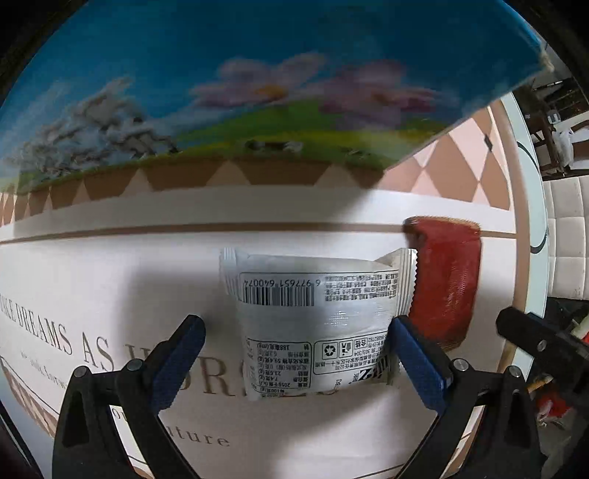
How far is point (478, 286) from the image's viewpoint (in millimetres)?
119

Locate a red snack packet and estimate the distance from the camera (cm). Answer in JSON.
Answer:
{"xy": [444, 280], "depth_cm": 10.9}

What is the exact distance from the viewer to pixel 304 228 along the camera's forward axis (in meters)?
0.109

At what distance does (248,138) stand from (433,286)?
0.121m

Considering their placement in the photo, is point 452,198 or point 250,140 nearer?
point 250,140

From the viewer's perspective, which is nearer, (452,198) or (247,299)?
(247,299)

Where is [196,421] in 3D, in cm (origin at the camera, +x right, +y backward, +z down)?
(-6.3, -10.3, 10.9)

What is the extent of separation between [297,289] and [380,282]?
0.040m

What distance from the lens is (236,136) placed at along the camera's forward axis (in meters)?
0.084

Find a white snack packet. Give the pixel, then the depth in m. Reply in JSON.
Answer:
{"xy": [313, 317], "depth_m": 0.092}

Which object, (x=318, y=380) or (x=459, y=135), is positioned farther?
(x=459, y=135)

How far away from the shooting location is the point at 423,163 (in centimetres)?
11.5

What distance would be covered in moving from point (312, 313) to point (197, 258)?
61 mm

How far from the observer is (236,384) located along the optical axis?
10.6 centimetres

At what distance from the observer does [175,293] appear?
10.4 centimetres

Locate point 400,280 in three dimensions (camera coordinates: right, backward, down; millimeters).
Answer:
(54, -107, 16)

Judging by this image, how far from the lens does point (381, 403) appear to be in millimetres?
112

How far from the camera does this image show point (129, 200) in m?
0.102

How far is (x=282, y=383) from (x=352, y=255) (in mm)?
71
